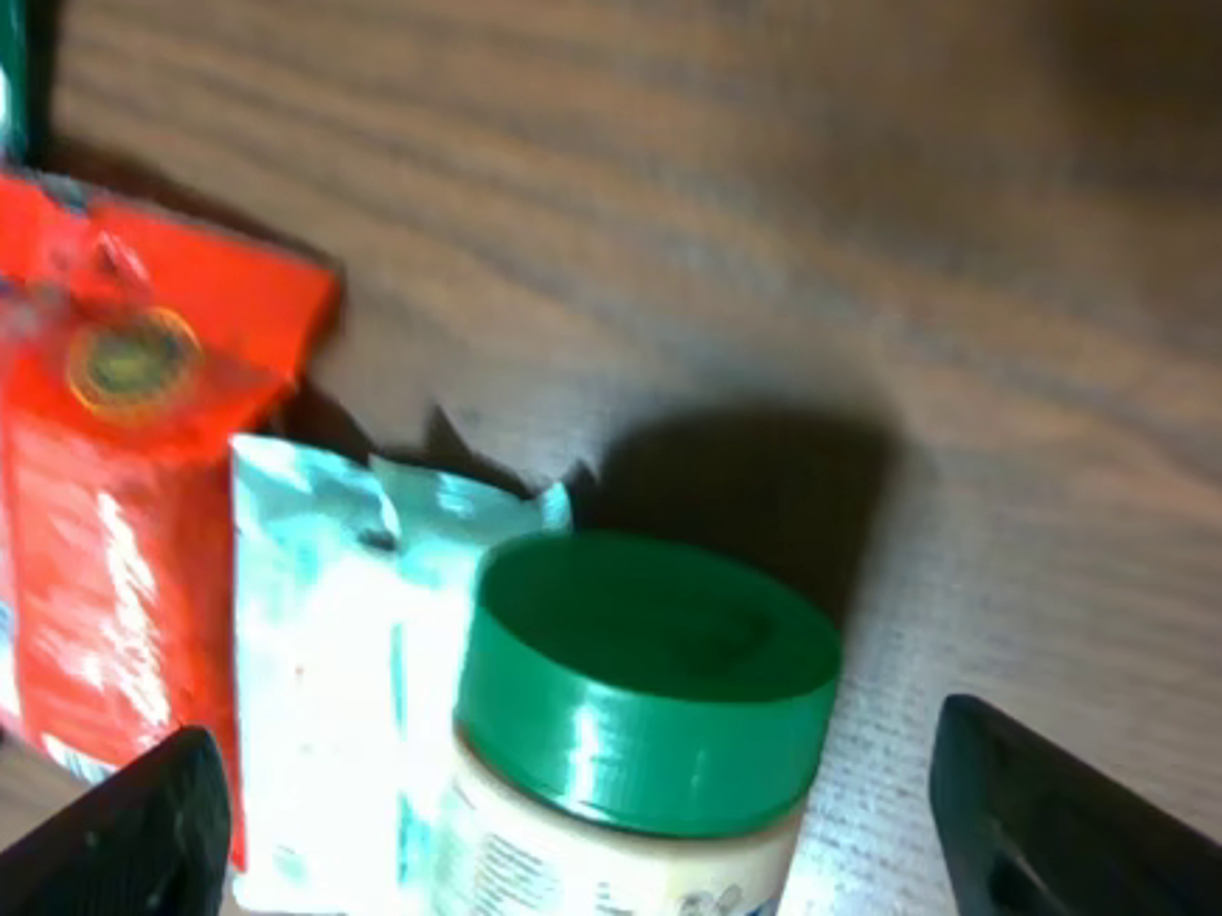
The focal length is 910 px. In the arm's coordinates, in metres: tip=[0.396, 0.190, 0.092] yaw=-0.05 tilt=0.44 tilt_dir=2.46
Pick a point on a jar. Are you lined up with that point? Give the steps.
Jar: at (650, 675)
Where the gripper would land: (710, 581)
Error right in the image ≈ -0.002 m
Error up in the image ≈ -0.006 m
Image right, in the arm's axes = (cos(yaw), sin(yaw)) = (cos(-0.05), sin(-0.05)) = (0.999, -0.050)
Image up, in the arm's axes = (-sin(yaw), cos(yaw)) = (0.050, 0.999)
Move = error right × image right + error up × image up = -0.002 × (0.999, -0.050) + (-0.006) × (0.050, 0.999) = (-0.002, -0.006) m
Goal = tip + move = (0.396, 0.190) + (-0.002, -0.006) = (0.394, 0.184) m
Distance to move = √((-0.002)² + (-0.006)²) = 0.006 m
Lined up (within 0.02 m)? 0.006 < 0.02, so yes
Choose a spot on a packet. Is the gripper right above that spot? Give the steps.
Packet: at (369, 540)
Where the gripper would land: (710, 581)
Error right in the image ≈ -0.075 m
Error up in the image ≈ -0.001 m
Image right, in the arm's axes = (cos(yaw), sin(yaw)) = (cos(-0.05), sin(-0.05)) = (0.999, -0.050)
Image up, in the arm's axes = (-sin(yaw), cos(yaw)) = (0.050, 0.999)
Move = error right × image right + error up × image up = -0.075 × (0.999, -0.050) + (-0.001) × (0.050, 0.999) = (-0.075, 0.003) m
Goal = tip + move = (0.396, 0.190) + (-0.075, 0.003) = (0.321, 0.193) m
Distance to move = √((-0.075)² + 0.003²) = 0.075 m
Lined up (within 0.02 m)? 0.075 ≥ 0.02, so no
